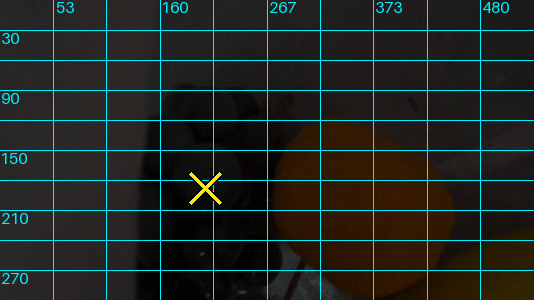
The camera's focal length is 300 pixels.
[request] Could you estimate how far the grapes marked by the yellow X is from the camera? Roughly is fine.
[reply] About 0.08 m.
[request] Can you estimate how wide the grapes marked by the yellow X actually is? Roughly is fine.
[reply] About 0.02 m.
